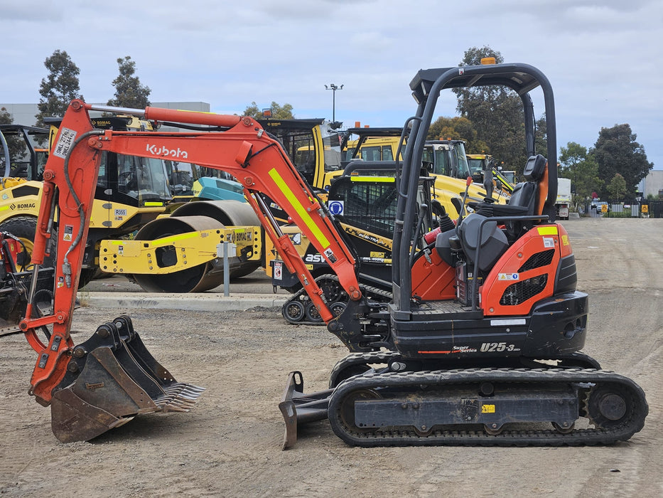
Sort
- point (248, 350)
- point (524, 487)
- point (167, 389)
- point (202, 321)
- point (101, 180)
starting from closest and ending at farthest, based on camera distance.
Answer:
point (524, 487), point (167, 389), point (248, 350), point (202, 321), point (101, 180)

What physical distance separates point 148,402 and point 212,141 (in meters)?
2.20

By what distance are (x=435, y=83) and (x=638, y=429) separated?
2980 mm

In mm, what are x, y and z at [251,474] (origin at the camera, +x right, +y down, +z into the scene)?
(-539, 1523, 4875)

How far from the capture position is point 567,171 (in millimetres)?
56062

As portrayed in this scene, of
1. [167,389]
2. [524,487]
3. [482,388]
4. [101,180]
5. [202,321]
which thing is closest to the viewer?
[524,487]

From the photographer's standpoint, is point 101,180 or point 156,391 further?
point 101,180

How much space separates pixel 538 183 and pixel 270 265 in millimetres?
6539

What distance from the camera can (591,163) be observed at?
5622 cm

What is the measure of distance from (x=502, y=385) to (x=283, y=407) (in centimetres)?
166

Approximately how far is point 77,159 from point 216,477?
2941mm

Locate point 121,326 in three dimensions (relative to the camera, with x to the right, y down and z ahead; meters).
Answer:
(-1.89, 0.69, 6.48)

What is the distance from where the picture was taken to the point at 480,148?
40.2 metres

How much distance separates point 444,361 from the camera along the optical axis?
18.6 feet

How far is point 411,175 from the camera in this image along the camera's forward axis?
543 cm

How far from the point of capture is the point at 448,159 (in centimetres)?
1811

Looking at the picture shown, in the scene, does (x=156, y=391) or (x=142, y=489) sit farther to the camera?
(x=156, y=391)

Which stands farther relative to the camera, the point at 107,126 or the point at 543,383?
the point at 107,126

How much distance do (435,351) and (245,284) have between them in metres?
10.1

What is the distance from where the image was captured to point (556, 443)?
5.33 meters

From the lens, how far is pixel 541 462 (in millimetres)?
4969

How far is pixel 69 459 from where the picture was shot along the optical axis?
5.24 m

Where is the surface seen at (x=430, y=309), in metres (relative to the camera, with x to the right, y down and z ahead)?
(0.79, 0.48, 5.70)
